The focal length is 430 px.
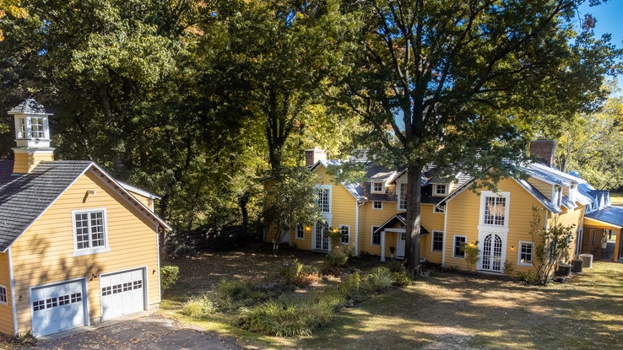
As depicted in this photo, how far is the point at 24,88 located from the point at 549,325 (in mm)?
25945

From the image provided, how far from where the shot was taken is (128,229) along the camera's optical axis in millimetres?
16053

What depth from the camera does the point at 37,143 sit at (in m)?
16.1

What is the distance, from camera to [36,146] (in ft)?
52.5

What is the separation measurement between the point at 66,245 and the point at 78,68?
7.91 m

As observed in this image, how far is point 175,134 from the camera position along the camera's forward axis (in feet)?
75.8

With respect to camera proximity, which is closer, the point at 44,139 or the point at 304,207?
the point at 44,139

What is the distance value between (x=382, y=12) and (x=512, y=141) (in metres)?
8.71

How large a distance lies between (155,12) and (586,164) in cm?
4120

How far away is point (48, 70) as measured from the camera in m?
21.4

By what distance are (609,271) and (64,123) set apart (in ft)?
100

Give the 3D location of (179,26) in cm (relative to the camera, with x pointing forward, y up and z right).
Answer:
(2268, 787, -703)

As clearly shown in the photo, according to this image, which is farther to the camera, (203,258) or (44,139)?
(203,258)

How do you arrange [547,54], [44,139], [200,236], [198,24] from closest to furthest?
[44,139], [547,54], [198,24], [200,236]

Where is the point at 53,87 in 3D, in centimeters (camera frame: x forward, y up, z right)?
(2144, 450, -1322)

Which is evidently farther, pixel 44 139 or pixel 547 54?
pixel 547 54

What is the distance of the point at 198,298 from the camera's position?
17.5 meters

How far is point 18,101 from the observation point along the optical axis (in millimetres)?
22052

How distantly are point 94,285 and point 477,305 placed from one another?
15.2 meters

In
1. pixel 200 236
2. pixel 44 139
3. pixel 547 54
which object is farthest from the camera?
pixel 200 236

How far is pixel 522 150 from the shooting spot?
2102cm

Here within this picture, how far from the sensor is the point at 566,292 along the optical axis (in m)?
20.4

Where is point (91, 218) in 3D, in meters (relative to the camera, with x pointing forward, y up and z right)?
(15.07, -1.59, -7.96)
